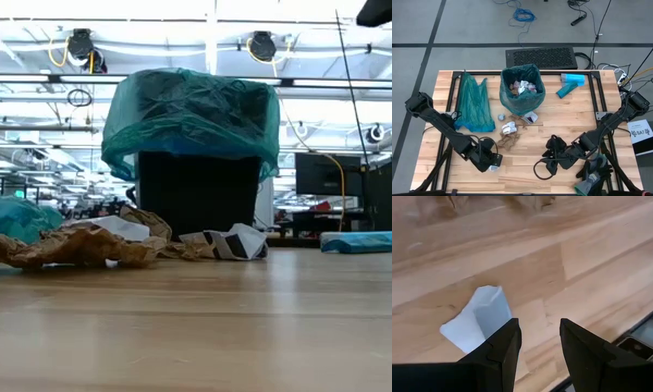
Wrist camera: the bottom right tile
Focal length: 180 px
Prompt: What's the depth to the white scrap located at (477, 318)? Reply in plain English.
Response: About 0.153 m.

Prompt: Side offset from my fingertips to the white scrap located at (477, 318)? Reply in plain English.
Response: 0.051 m left, approximately.

